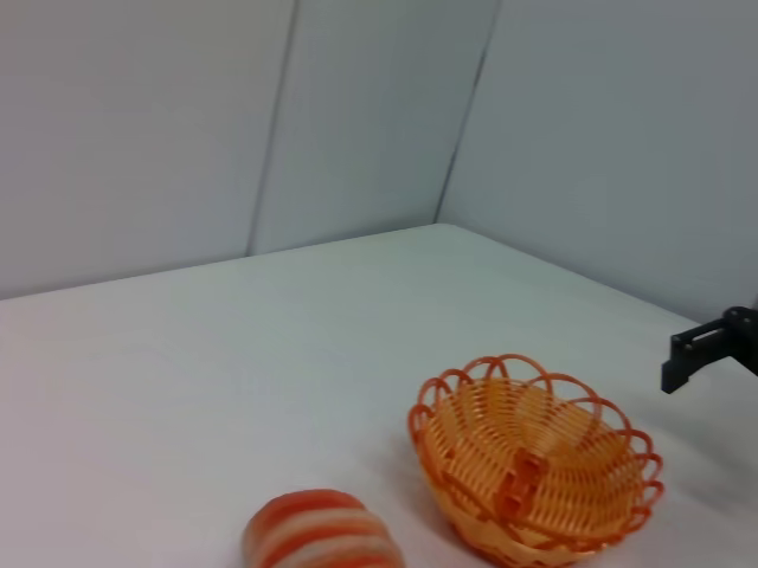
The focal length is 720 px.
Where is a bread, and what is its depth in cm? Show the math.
Position in the image: (322, 534)
Edges: (245, 528), (386, 528)
Size in pixels = 386 − 245 = 141 px
Actual size ≈ 5.3 cm
Depth = focal length × actual size / size in pixels = 720 × 5.3 / 141 = 27.1 cm
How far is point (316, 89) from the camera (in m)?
0.597
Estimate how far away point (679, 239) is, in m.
0.794
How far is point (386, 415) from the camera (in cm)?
43.2
